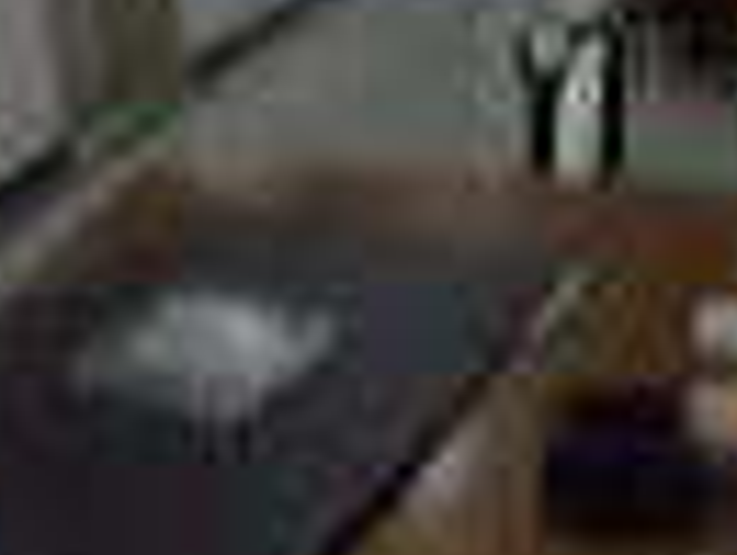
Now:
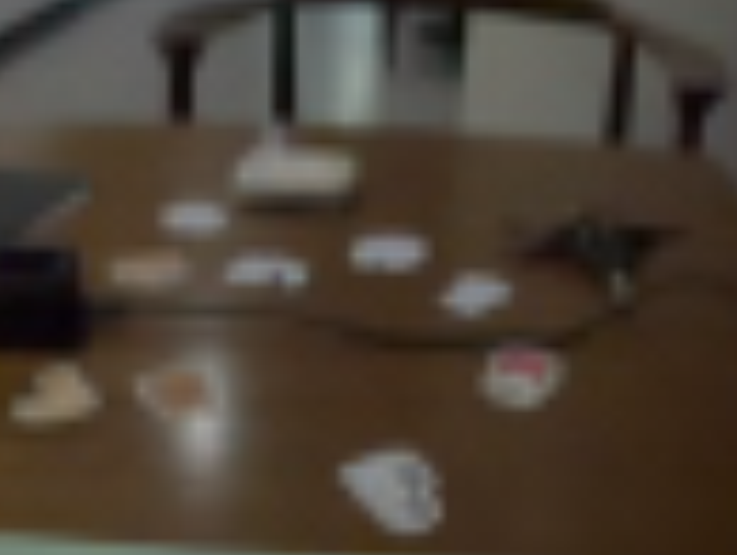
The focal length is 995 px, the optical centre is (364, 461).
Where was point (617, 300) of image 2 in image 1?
out of view
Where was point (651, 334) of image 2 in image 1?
out of view
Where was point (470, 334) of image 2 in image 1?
out of view
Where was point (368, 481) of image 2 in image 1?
out of view
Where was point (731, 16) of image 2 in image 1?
out of view
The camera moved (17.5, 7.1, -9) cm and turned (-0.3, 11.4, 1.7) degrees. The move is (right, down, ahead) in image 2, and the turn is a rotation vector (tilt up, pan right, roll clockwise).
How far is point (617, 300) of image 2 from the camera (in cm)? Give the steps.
Match in image 1: out of view, so can't triangulate
Estimated depth ≈ 48.0 cm
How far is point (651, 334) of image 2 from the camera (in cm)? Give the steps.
Match in image 1: out of view, so can't triangulate
Estimated depth ≈ 45.9 cm
